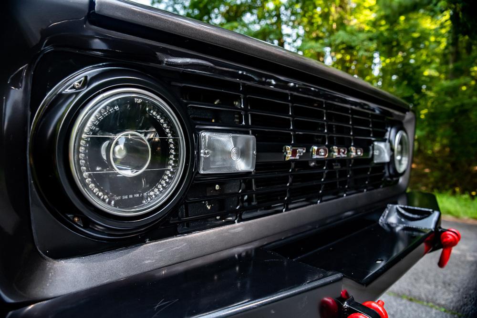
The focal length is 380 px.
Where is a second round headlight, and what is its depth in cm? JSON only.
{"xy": [401, 151], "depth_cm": 136.6}
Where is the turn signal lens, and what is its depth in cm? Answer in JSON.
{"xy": [226, 153], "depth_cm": 76.1}
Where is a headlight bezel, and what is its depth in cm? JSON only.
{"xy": [58, 153], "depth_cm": 56.9}
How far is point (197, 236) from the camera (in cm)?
72.9
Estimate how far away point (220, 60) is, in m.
0.750
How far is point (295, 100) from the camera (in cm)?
93.6
